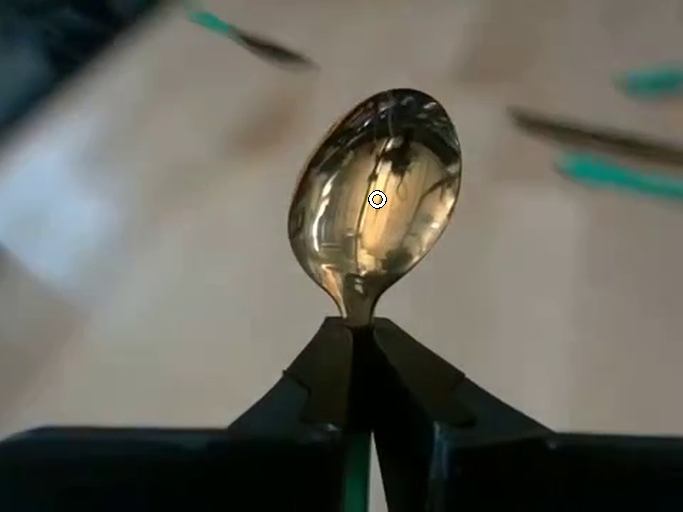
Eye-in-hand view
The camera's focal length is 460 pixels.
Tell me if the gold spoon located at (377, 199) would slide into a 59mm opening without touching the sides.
Yes.
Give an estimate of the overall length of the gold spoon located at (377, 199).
50mm.
